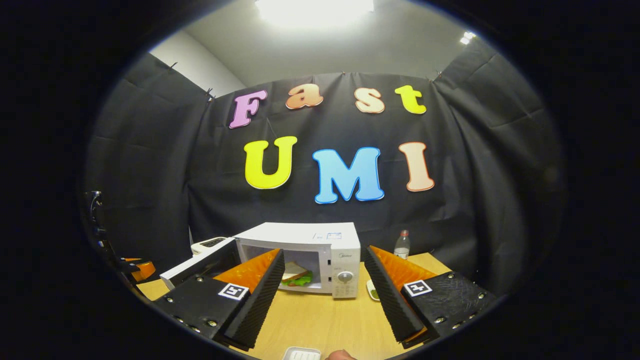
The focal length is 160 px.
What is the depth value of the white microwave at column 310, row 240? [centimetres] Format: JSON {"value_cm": 44.9}
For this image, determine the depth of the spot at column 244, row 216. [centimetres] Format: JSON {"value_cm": 80.2}
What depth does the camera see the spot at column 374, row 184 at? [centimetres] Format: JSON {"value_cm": 73.9}
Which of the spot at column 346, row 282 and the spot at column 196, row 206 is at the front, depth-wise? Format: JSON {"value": "spot at column 346, row 282"}
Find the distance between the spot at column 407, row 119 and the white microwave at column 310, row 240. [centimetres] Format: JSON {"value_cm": 86.7}
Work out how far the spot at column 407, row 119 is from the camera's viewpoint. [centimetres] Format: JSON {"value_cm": 76.5}
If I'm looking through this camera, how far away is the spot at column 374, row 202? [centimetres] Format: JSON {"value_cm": 72.8}
